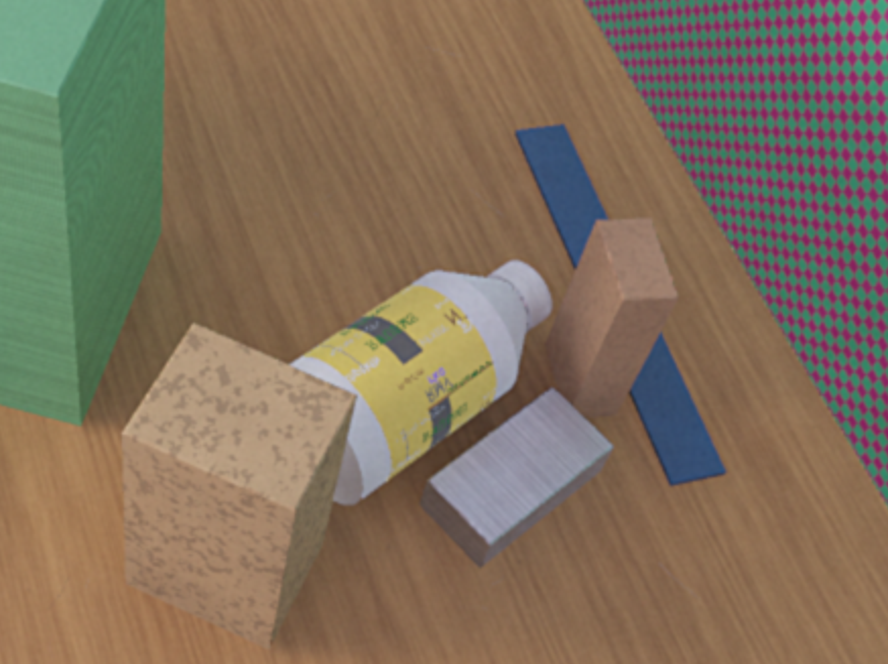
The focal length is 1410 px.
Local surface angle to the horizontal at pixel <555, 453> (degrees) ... 0
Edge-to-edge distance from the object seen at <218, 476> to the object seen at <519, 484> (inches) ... 1.8
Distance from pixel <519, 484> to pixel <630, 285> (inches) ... 3.7
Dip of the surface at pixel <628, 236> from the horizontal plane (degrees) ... 0
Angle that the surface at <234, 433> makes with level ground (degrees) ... 0
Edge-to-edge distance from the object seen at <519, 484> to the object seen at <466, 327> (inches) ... 0.4
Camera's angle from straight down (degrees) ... 36
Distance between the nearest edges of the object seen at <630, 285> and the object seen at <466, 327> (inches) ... 0.2
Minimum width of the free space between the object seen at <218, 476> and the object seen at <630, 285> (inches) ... 5.1
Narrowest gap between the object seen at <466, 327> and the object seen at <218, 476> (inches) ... 0.6
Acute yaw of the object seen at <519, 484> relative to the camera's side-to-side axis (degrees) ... 43
